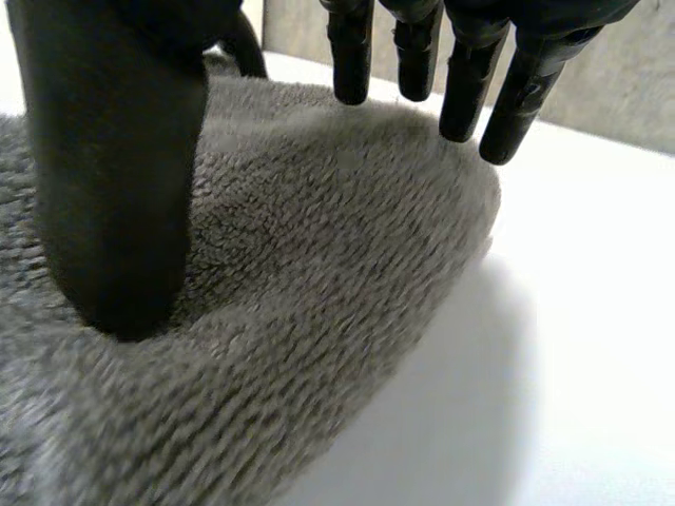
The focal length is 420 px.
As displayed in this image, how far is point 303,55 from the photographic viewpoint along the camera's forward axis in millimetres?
837

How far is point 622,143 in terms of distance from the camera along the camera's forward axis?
0.520 m

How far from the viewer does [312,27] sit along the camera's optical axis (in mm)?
803

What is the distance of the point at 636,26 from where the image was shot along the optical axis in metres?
0.499

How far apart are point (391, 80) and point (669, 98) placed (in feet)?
1.301

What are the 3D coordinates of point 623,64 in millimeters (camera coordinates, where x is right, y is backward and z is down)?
(365, -517, -232)

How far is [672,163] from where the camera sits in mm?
478

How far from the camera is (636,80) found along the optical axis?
514 mm

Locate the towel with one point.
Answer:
(317, 274)

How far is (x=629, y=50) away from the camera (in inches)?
20.06

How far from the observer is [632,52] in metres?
0.508

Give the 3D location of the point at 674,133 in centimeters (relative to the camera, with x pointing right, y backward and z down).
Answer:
(41.9, -50.7, -14.3)
